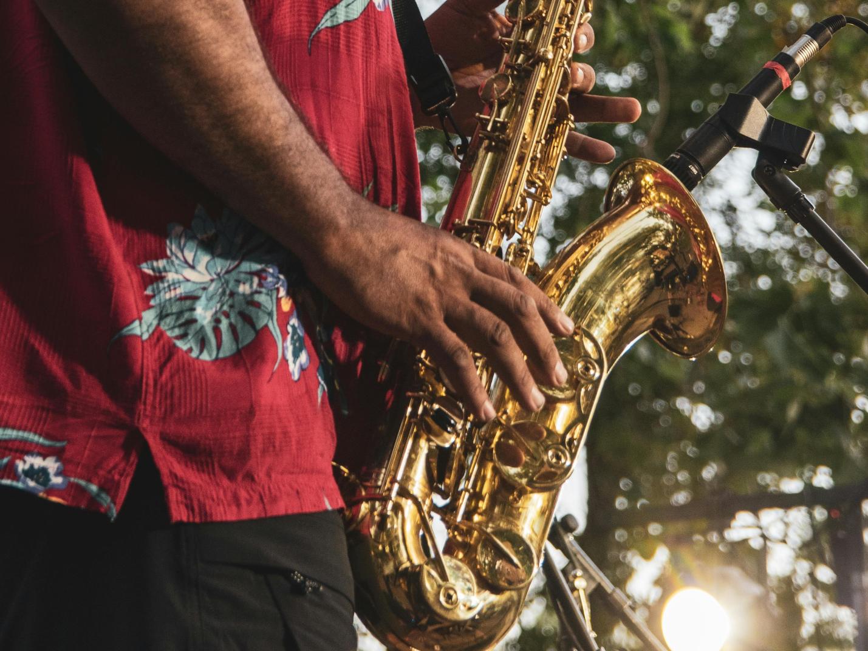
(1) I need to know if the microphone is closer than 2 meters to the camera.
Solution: Yes
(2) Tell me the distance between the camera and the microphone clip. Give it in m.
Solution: 1.126 meters
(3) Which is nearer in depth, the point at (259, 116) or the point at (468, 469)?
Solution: The point at (259, 116)
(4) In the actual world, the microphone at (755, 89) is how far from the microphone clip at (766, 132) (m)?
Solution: 0.034 meters
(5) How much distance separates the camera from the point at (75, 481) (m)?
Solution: 0.785 meters
